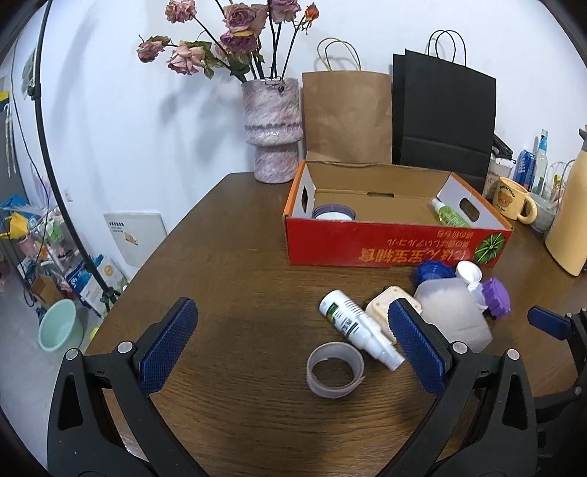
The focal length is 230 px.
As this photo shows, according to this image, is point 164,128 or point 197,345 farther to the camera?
point 164,128

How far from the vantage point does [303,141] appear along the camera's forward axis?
0.532m

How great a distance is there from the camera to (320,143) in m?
0.490

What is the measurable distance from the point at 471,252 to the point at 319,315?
8.68 inches

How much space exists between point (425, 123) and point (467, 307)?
1.261 feet

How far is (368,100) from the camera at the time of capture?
408 millimetres

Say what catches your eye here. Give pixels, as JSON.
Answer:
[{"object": "grey ring", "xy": [335, 369]}]

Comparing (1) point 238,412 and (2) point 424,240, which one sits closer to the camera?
(1) point 238,412

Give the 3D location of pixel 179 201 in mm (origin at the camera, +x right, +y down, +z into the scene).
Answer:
(-389, -105, 708)

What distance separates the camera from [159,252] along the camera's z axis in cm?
31.3

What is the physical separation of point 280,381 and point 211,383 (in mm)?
60

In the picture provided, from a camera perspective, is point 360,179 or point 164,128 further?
point 164,128

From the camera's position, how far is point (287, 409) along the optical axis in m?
0.138

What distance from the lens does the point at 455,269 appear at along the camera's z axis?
0.809 feet

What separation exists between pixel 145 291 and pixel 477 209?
522 millimetres

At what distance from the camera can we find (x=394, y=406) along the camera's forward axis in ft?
0.421

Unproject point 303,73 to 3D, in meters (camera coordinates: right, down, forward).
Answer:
(0.027, -0.360, 0.419)

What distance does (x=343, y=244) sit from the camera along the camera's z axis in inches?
9.83
